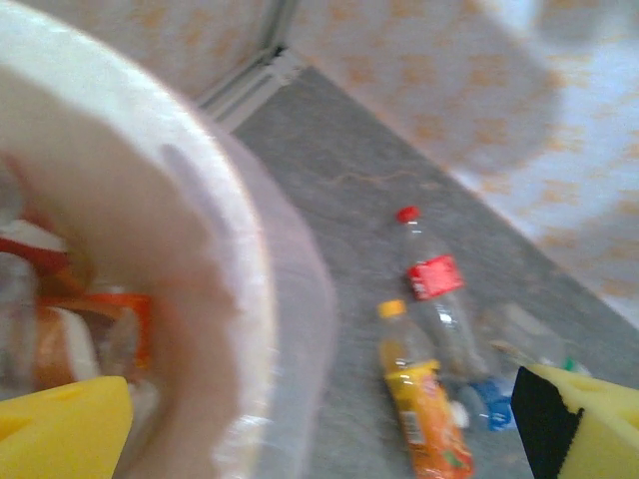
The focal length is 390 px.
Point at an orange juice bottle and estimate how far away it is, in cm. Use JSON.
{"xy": [440, 456], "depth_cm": 41.2}
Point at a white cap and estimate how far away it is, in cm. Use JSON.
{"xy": [460, 414], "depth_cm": 46.7}
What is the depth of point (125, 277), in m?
0.347
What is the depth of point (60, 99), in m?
0.197
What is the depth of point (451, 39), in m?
0.516
